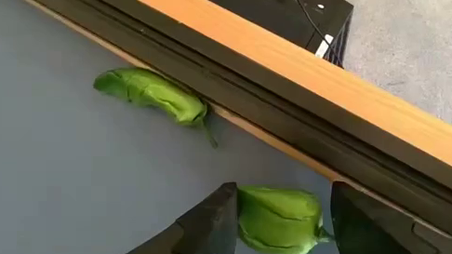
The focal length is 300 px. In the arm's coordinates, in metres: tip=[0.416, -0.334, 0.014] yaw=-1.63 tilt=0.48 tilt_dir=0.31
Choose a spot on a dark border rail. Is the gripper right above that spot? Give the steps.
Dark border rail: at (348, 154)
Where the gripper would land: (284, 197)
Offset right in the picture ≈ 0.021 m
Offset up in the picture ≈ 0.014 m
Picture right, in the arm's axes = (cos(yaw), sin(yaw)) = (cos(-1.63), sin(-1.63)) = (-0.059, -0.998)
Picture up, in the arm's axes = (-sin(yaw), cos(yaw)) = (0.998, -0.059)
Move = offset right × picture right + offset up × picture up = 0.021 × (-0.059, -0.998) + 0.014 × (0.998, -0.059) = (0.013, -0.022) m
New position = tip + move = (0.416, -0.334) + (0.013, -0.022) = (0.429, -0.356) m
Distance to move = √(0.013² + (-0.022)²) = 0.026 m
Lined up (within 0.02 m)? 0.026 ≥ 0.02, so no
